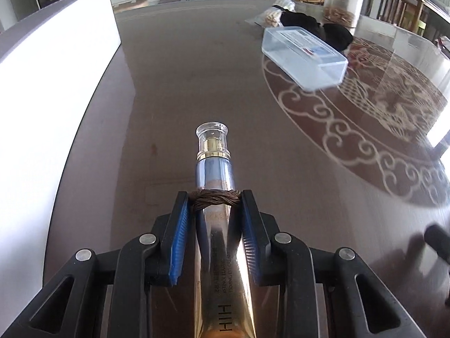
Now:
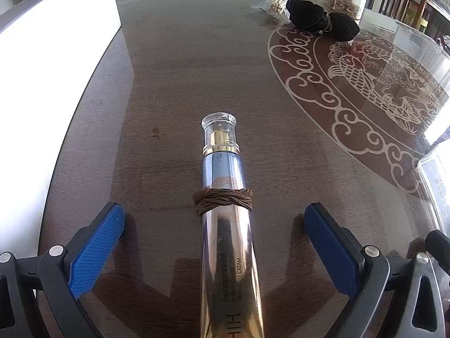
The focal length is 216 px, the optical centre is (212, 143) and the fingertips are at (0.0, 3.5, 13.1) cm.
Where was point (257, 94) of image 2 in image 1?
[251, 110]
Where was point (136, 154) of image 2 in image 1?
[137, 170]
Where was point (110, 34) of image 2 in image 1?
[110, 52]
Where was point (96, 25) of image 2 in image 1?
[96, 45]
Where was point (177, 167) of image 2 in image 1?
[176, 180]
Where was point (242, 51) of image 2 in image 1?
[236, 67]
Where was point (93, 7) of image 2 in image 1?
[93, 27]
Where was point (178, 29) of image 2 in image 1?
[175, 46]
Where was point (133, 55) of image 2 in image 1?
[133, 73]
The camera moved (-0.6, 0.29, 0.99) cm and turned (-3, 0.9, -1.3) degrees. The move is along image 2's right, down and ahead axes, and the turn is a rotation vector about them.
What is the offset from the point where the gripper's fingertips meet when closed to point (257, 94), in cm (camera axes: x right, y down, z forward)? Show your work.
Same point in image 1: (251, 110)
Lens distortion: small
With the camera's turn undone = (251, 110) rotated by (3, -0.9, 1.3) degrees = (249, 99)
Disparity in x = 249 − 257 = -8 px, too small to triangulate
Estimated depth ≈ 17.4 cm
Right of the camera ≈ 3.8 cm
Down from the camera ≈ -4.1 cm
Offset = (right, down, depth) − fingertips = (3.8, -4.1, 17.4) − (0.0, 3.5, 13.1) = (3.8, -7.6, 4.3) cm
Between the fingers? no
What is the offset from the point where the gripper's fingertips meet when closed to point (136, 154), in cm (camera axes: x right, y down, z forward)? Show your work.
Same point in image 1: (137, 170)
Lens distortion: small
With the camera's turn undone = (137, 170) rotated by (3, -0.9, 1.3) degrees = (133, 157)
Disparity in x = 133 − 136 = -3 px, too small to triangulate
Estimated depth ≈ 14.1 cm
Right of the camera ≈ -5.2 cm
Down from the camera ≈ 0.7 cm
Offset = (right, down, depth) − fingertips = (-5.2, 0.7, 14.1) − (0.0, 3.5, 13.1) = (-5.2, -2.8, 1.0) cm
Between the fingers? no
